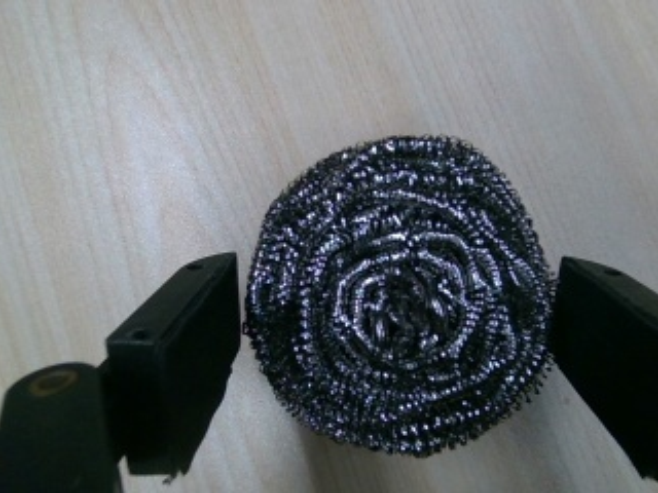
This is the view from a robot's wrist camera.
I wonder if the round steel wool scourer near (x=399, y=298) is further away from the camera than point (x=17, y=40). No
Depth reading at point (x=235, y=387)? About 0.115 m
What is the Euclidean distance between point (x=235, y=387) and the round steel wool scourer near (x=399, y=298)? About 0.060 m
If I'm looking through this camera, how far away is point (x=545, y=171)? About 0.110 m
